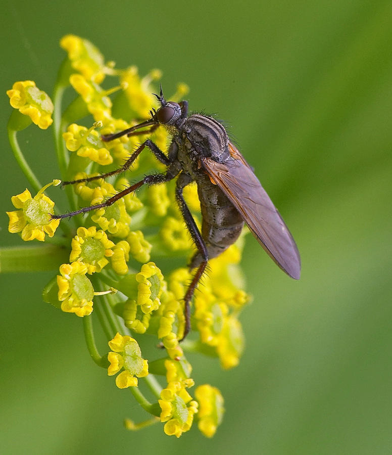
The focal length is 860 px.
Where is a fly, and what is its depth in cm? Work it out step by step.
Location: (214, 190)
Opposite edges: (145, 121), (297, 279)
Apparent size = sqrt((297 - 145)^2 + (279 - 121)^2) = 219 px
Real size ≈ 1.4 cm
Depth = focal length * real size / apparent size = 860 * 1.4 / 219 = 5.5 cm
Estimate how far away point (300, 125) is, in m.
0.066
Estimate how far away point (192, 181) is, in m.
0.054
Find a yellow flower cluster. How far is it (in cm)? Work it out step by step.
Location: (131, 241)
Opposite edges: (61, 41), (207, 435)
Apparent size = sqrt((207 - 61)^2 + (435 - 41)^2) = 420 px
Real size ≈ 2.3 cm
Depth = focal length * real size / apparent size = 860 * 2.3 / 420 = 4.7 cm
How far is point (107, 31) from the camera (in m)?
0.059
